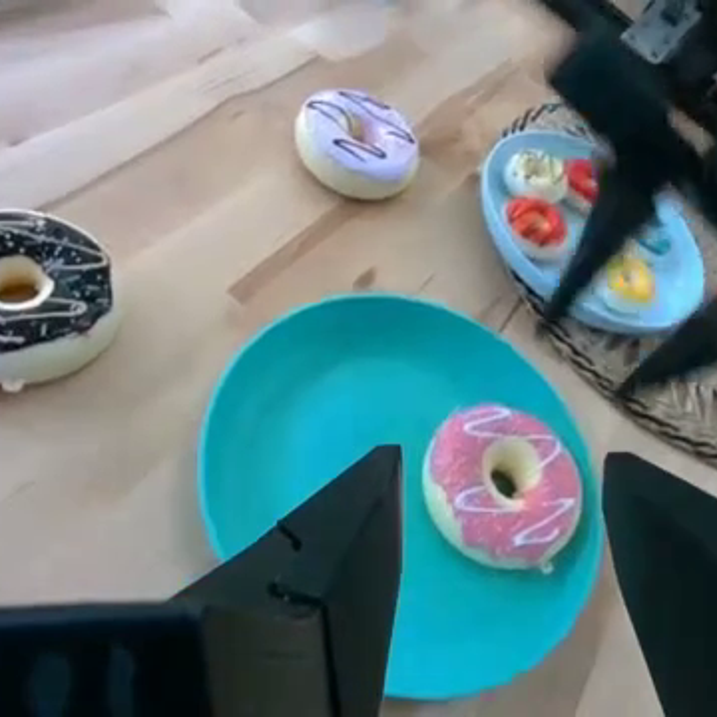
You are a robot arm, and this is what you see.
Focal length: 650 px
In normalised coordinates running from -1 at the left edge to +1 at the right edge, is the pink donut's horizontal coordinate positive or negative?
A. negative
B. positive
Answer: B
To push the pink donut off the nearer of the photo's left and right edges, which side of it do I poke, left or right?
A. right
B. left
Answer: B
